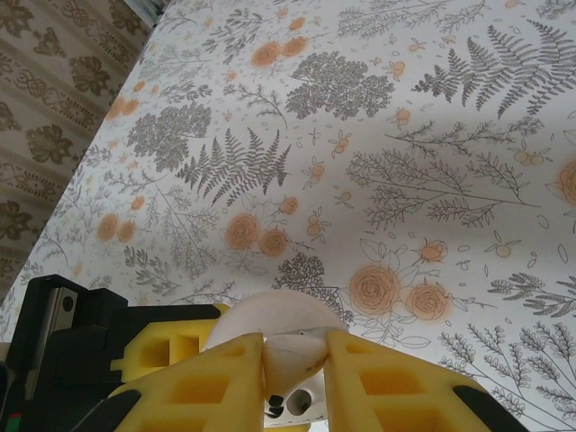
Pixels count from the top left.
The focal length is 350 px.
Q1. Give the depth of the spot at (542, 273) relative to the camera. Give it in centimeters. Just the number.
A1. 23.7

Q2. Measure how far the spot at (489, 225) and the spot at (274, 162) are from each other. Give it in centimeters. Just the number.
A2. 21.2

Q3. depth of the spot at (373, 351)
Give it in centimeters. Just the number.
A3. 7.8

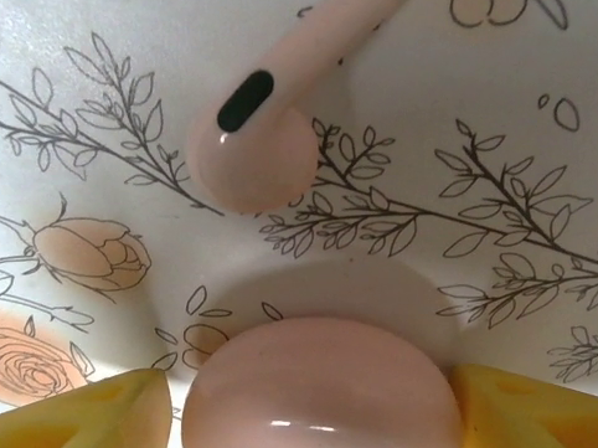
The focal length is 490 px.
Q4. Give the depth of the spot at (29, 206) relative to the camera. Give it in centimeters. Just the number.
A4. 7.6

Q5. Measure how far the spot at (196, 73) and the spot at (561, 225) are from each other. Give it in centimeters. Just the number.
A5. 5.8

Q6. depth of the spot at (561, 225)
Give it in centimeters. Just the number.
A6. 7.3

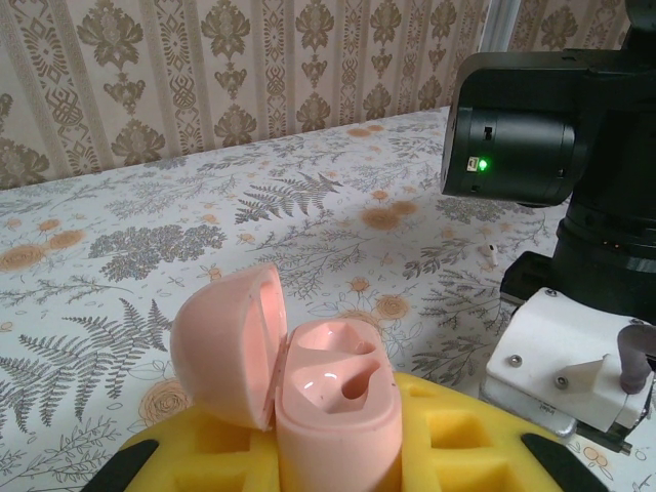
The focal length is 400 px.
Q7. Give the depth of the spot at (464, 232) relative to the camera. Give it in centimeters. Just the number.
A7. 45.4

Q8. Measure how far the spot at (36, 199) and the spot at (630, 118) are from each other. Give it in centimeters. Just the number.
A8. 55.6

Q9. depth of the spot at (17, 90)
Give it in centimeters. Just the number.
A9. 44.1

